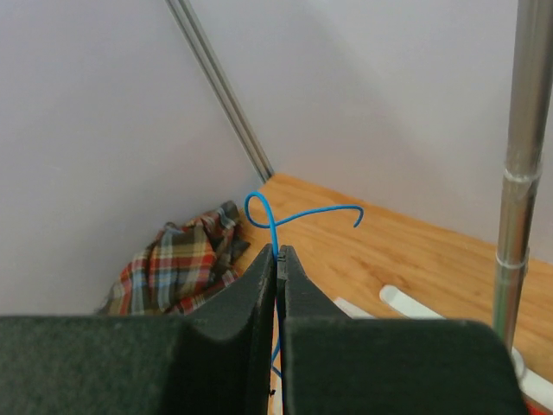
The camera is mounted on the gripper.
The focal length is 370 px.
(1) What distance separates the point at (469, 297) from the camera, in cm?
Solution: Approx. 55.4 cm.
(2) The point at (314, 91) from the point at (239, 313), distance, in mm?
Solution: Approx. 610 mm.
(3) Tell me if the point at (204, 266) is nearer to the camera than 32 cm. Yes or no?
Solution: No.
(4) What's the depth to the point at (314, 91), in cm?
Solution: Approx. 64.2 cm.
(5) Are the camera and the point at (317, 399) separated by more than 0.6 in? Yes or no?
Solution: Yes.
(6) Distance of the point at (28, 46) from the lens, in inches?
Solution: Approx. 23.4 in.
